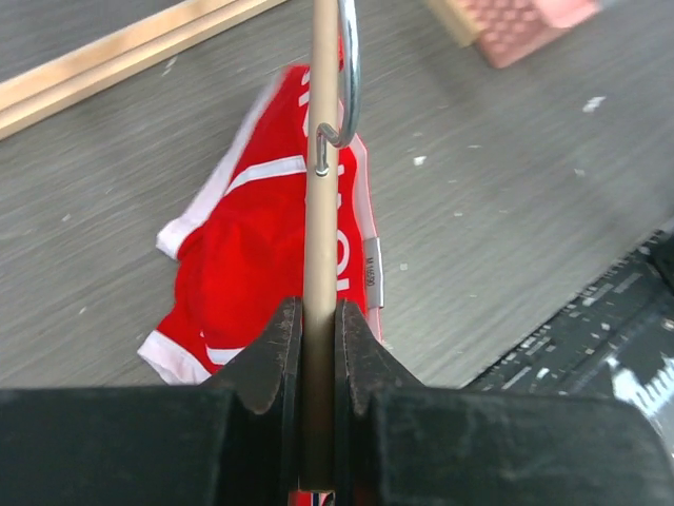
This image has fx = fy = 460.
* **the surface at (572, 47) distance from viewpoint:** 52.7 cm
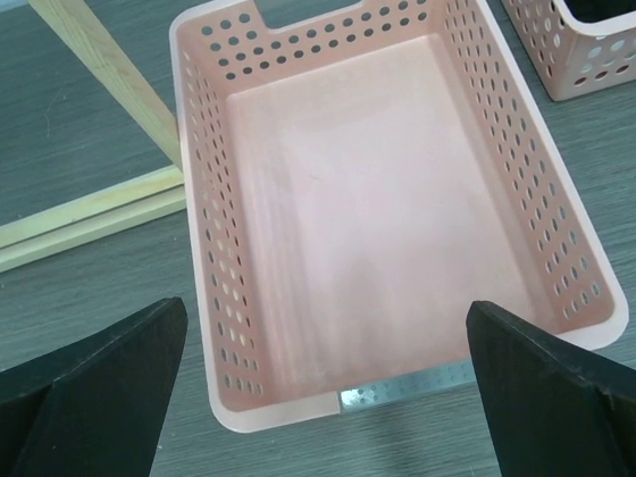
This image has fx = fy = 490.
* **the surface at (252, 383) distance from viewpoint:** 29.8 cm
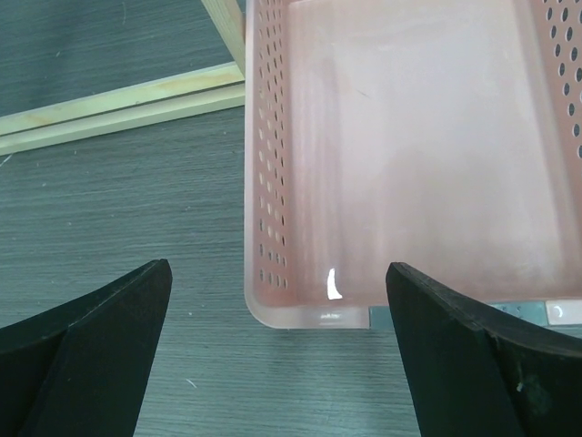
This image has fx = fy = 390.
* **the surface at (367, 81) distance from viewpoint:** 31.9 cm
